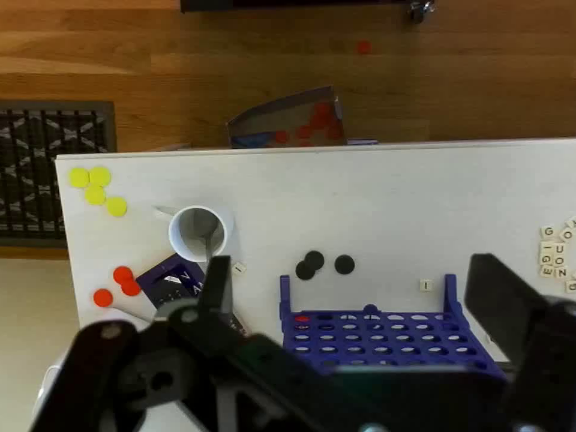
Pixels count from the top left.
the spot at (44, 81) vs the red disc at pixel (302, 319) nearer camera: The red disc at pixel (302, 319)
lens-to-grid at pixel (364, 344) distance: 578 mm
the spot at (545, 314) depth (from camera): 123 mm
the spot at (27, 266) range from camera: 1326 mm
